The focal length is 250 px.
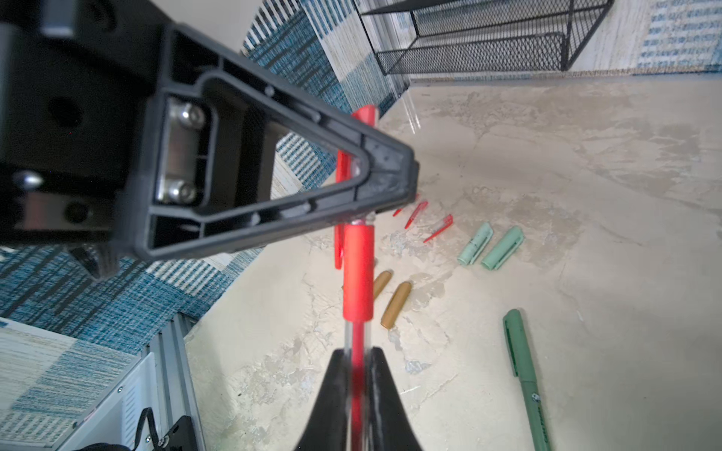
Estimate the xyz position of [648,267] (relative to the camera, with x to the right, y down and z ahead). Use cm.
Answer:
(26.2, 3.8, 22.8)

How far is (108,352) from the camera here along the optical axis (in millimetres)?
474

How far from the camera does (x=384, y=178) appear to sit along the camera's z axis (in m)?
0.082

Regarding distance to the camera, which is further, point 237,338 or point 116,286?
point 116,286

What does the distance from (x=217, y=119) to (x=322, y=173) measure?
551 millimetres

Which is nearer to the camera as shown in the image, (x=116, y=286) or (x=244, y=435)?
(x=244, y=435)

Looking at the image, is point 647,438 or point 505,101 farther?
point 505,101

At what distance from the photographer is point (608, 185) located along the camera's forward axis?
0.283m

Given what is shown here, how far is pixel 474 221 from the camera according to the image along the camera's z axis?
0.334m

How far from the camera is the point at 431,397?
24.6 cm

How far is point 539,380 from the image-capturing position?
8.60 inches

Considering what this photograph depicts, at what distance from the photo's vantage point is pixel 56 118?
0.219 feet

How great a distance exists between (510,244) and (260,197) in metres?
0.282

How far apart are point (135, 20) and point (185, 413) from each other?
47.1cm

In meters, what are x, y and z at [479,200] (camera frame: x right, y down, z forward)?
(0.168, -0.029, 0.350)

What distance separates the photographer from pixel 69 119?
69mm

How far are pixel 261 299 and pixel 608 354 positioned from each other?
435mm

